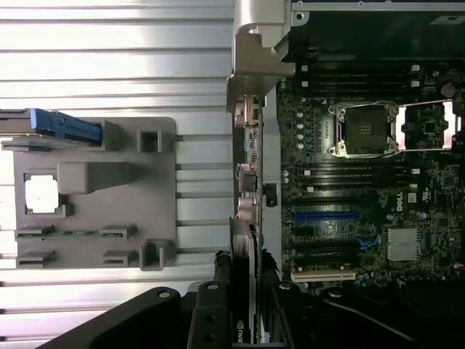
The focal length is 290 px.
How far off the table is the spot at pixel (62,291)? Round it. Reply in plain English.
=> The spot at pixel (62,291) is 0 cm above the table.
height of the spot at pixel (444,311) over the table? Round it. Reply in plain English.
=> The spot at pixel (444,311) is 9 cm above the table.
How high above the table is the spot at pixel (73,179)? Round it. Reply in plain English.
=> Relative to the table, the height of the spot at pixel (73,179) is 15 cm.
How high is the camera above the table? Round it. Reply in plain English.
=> The camera is 40 cm above the table.
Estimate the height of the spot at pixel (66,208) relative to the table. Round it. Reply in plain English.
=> Relative to the table, the height of the spot at pixel (66,208) is 2 cm.
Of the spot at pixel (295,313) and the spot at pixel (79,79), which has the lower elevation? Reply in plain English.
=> The one that's lower is the spot at pixel (79,79).
